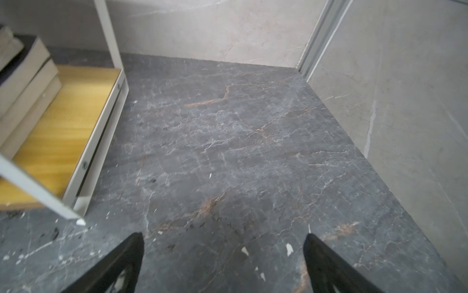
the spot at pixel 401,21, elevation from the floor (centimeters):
15.2
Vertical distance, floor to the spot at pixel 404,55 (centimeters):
11.9
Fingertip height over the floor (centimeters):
8.5
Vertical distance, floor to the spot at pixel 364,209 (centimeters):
0.0
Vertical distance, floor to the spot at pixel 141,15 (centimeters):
6.1
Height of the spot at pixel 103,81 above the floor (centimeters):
4.0
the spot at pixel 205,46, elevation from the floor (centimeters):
2.0
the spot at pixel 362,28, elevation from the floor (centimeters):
12.3
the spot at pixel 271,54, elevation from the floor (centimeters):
2.2
